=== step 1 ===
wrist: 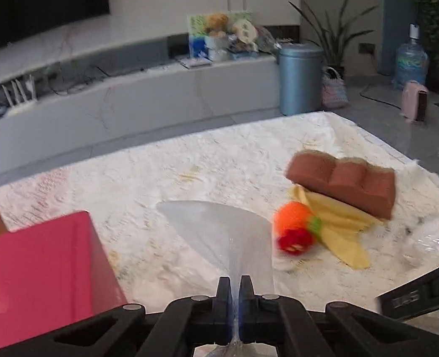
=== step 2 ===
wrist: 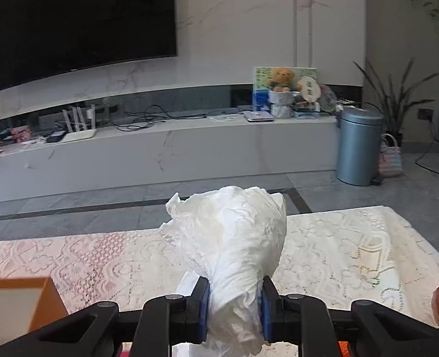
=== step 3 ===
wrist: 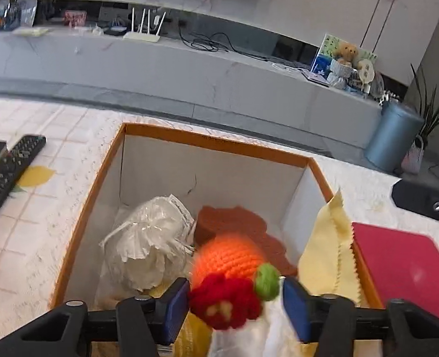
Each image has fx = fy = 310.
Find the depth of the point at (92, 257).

22.7 cm, roughly.

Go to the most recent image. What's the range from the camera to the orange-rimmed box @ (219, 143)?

I'd estimate 30.3 cm.

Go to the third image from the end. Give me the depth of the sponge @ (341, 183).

27.1 cm.

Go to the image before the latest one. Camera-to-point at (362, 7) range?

That's 155.9 cm.

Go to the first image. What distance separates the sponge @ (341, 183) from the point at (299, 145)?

Just about 20.9 cm.

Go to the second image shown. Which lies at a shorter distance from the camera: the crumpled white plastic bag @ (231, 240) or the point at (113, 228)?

The crumpled white plastic bag @ (231, 240), I think.

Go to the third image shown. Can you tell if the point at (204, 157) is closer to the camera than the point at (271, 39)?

yes

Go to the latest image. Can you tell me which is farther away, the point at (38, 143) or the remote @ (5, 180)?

the point at (38, 143)

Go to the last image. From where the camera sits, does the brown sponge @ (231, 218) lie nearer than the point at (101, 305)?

no

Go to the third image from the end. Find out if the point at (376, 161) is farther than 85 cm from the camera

no

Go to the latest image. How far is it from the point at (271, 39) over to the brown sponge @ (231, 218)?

162.8 cm or so.

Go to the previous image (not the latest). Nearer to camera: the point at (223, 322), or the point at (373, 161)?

The closer one is the point at (223, 322).

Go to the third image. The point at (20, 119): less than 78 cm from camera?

yes

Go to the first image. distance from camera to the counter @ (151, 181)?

Depth: 42.0 cm.

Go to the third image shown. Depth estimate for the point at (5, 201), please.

It's about 30.9 cm away.

